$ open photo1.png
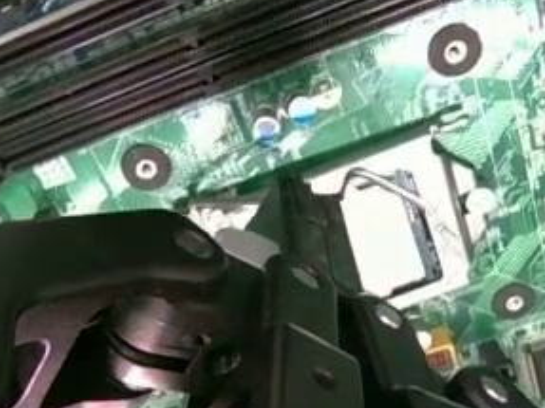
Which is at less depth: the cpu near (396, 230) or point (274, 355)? Of point (274, 355) and the cpu near (396, 230), the one nearer the lens is point (274, 355).
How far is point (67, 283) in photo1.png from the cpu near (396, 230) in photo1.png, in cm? The estimated distance from the cpu near (396, 230) in photo1.png to point (67, 283) in photo1.png is 11.0 centimeters.
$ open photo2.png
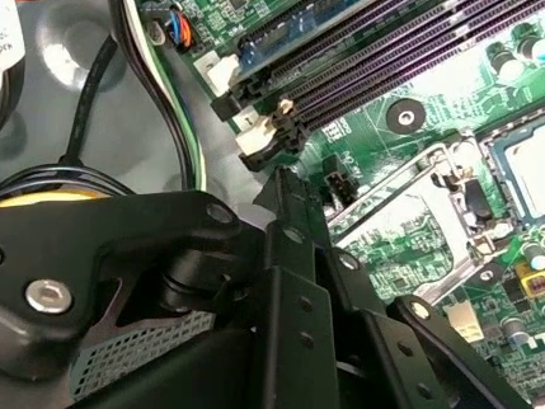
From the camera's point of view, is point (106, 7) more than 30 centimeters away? no
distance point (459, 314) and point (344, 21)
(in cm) Going straight from point (459, 314) to point (344, 21) covers 12.3 centimeters.
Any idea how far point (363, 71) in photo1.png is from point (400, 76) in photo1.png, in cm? The actual distance between point (363, 71) in photo1.png and point (400, 76) in photo1.png is close to 0.8 centimeters.
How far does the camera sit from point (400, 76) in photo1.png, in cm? In camera coordinates, point (400, 76) in photo1.png has a depth of 17.4 centimeters.
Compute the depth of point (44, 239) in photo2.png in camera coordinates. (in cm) Point (44, 239) in photo2.png has a depth from the camera of 8.1 centimeters.
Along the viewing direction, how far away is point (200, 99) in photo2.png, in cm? The depth of point (200, 99) in photo2.png is 16.9 centimeters.
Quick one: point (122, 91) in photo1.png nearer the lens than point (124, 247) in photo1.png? no
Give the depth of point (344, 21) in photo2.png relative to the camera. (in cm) Point (344, 21) in photo2.png sits 14.2 centimeters from the camera.
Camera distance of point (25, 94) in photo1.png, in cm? The estimated depth of point (25, 94) in photo1.png from the camera is 16.6 centimeters.
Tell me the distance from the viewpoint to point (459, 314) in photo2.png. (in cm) The estimated depth of point (459, 314) in photo2.png from the camera is 20.0 centimeters.
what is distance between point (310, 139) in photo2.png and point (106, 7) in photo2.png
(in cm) Between point (310, 139) in photo2.png and point (106, 7) in photo2.png, the distance is 7.7 centimeters.
